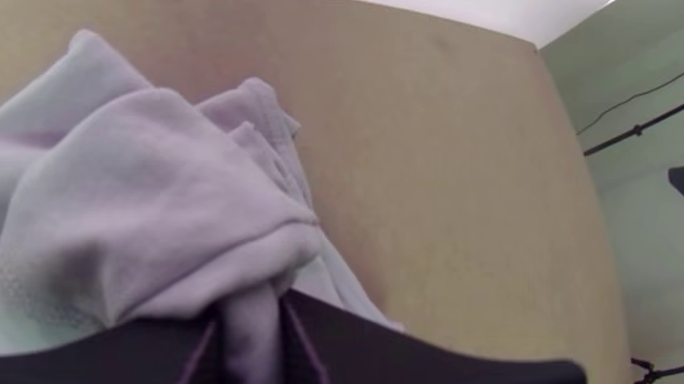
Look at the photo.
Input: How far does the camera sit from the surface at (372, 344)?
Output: Around 6.2 cm.
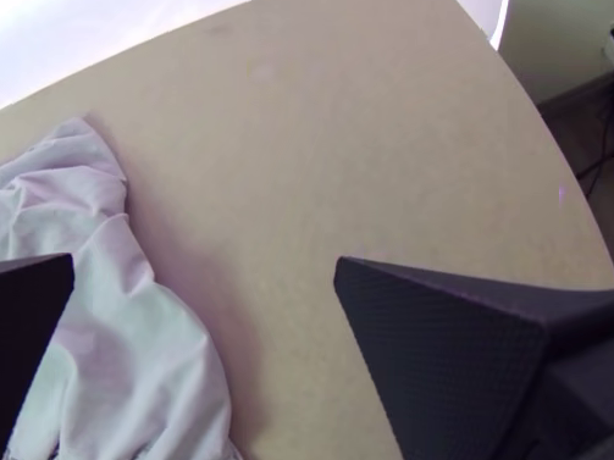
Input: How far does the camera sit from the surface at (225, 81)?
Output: Around 46.9 cm.
